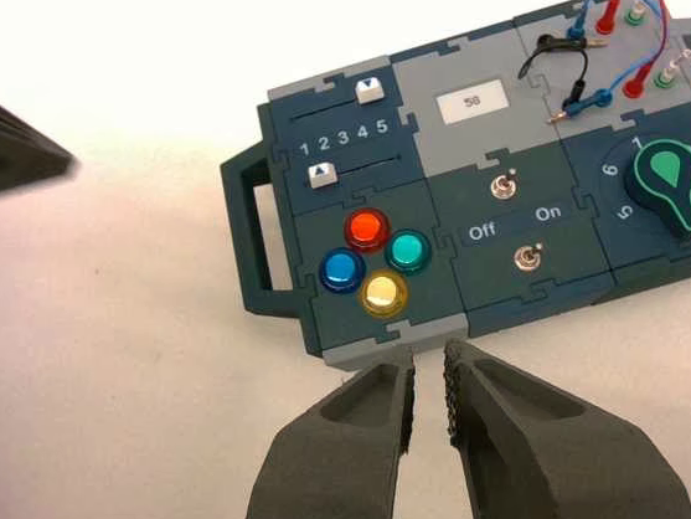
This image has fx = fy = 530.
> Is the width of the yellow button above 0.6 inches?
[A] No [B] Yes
B
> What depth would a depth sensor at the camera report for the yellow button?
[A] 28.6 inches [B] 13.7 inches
B
